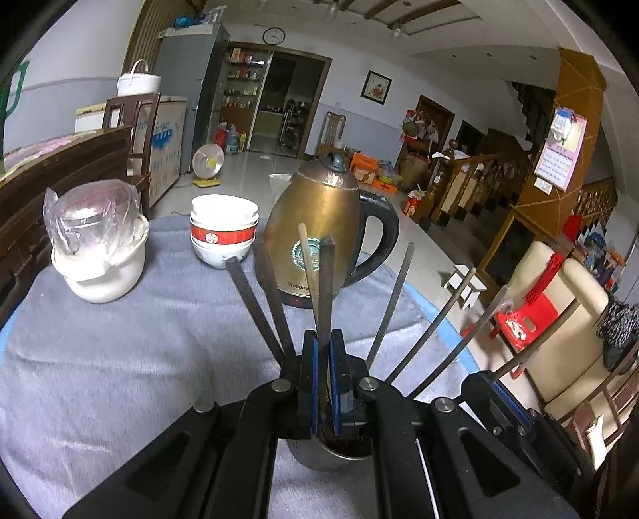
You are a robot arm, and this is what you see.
is the spot at pixel 161,374 behind the spot at pixel 366,319 depth-wise
no
what is distance of the spot at pixel 247,83 to the camera
Measure in centimetres.
About 318.7 centimeters.
Tell me the distance from the camera to the spot at pixel 163,179. Measure in centimetres.
It's roughly 171.9 centimeters from the lens.
What depth would a depth sensor at the camera report for the spot at pixel 318,343, in centimetres?
Depth: 10.9 centimeters.
What's the distance to the spot at pixel 173,373 from the camera position, in centimetres?
Looks like 24.2 centimeters.
Please report the distance between the lens and the spot at pixel 230,214. Measure in centimetres.
The depth is 35.8 centimeters.
Any idea how far the spot at pixel 163,179 is from the spot at pixel 230,214, in centimetres?
Looks like 196.8 centimeters.
